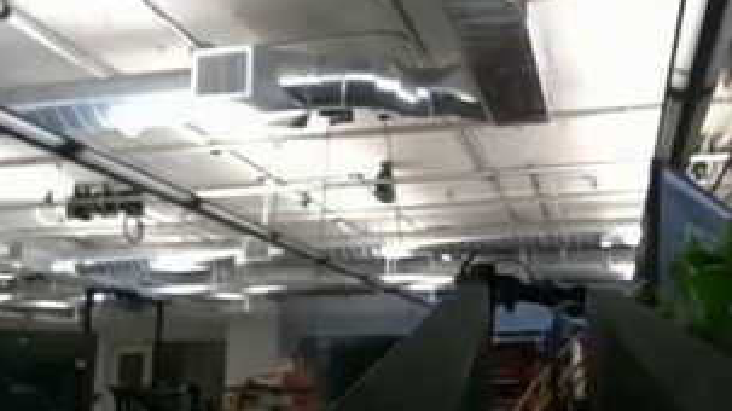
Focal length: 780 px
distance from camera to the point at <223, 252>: 5.5 m
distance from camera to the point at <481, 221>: 5.4 m
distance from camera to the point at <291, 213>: 5.5 m
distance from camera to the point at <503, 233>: 5.4 m
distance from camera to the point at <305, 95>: 3.9 m
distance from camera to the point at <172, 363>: 5.2 m
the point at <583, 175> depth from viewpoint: 5.2 m
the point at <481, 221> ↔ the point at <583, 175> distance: 0.8 m
